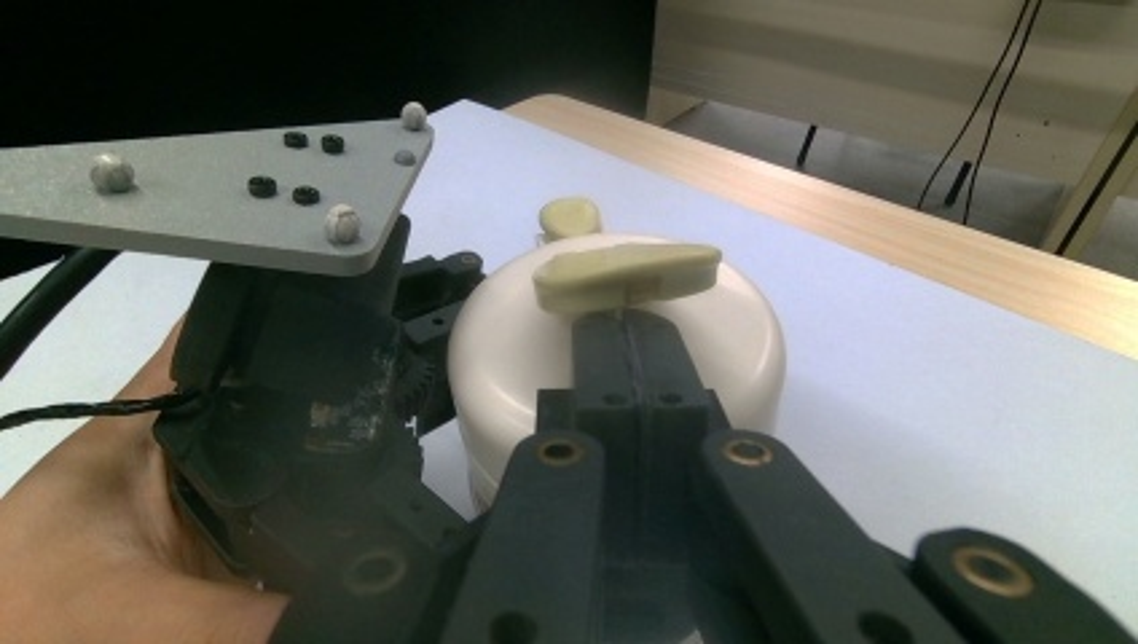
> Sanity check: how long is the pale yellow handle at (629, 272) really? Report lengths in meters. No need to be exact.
approximately 0.03 m
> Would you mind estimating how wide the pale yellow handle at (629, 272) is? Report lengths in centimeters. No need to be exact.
approximately 1 cm
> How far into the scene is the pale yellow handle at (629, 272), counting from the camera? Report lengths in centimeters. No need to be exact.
approximately 10 cm
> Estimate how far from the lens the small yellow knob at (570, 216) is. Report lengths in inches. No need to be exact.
approximately 7 in
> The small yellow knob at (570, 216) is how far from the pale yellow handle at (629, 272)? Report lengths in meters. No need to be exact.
approximately 0.08 m
